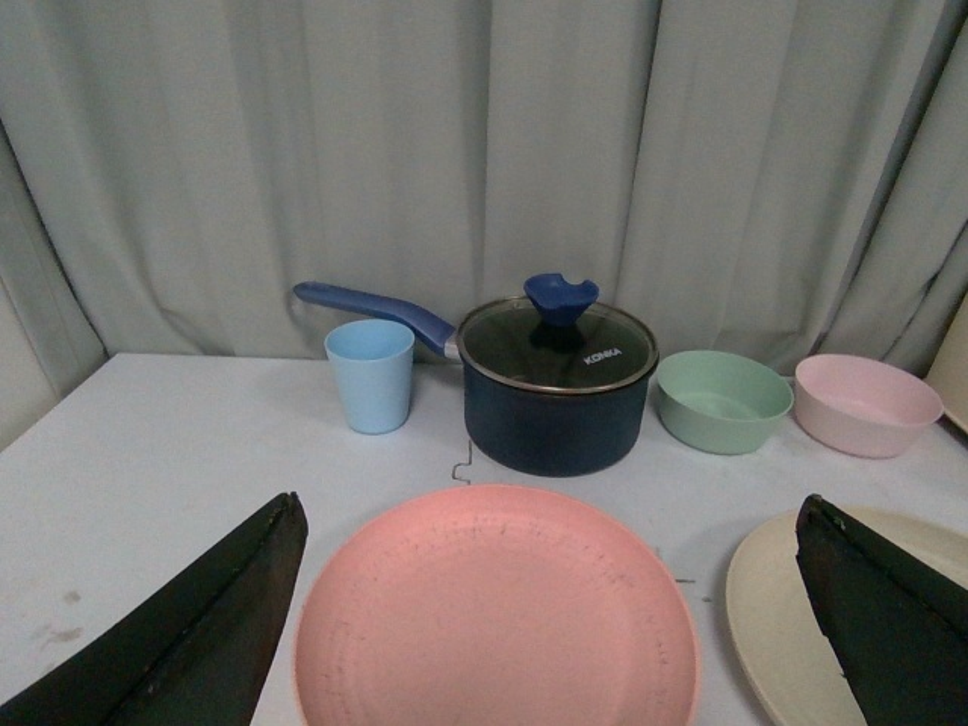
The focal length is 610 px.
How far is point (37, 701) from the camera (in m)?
0.060
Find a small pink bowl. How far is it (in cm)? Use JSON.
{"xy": [885, 397], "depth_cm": 58.2}
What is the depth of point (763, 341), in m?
0.619
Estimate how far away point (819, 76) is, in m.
0.476
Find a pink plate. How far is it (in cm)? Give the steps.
Location: (486, 604)
Opposite edges: (304, 605), (685, 605)
Size in the image = 685 − 304 = 381 px
Actual size ≈ 22.3 cm
Distance = focal length × actual size / size in the image = 610 × 22.3 / 381 = 35.7 cm
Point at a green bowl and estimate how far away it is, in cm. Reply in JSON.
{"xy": [723, 401], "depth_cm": 59.3}
